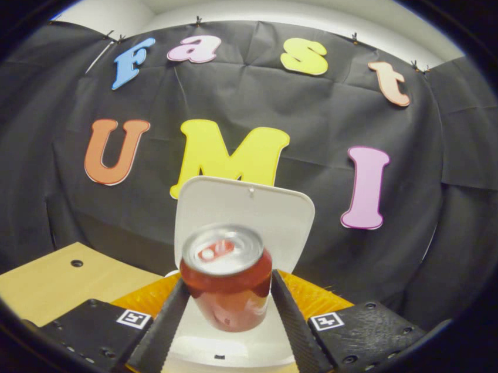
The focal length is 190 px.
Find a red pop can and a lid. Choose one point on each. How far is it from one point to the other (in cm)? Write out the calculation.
Red pop can: pixel (225, 262), depth ≈ 10.3 cm
Lid: pixel (220, 202), depth ≈ 24.5 cm
Difference across the image ≈ 3.3 cm
Depth difference = 24.5 - 10.3 = 14.2 cm
Straight-line distance = √(difference across the image² + depth difference²) = √(3.3² + 14.2²) = 14.6 cm
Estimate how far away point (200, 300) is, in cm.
11.1
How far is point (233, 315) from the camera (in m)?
0.11
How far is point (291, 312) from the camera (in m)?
0.08
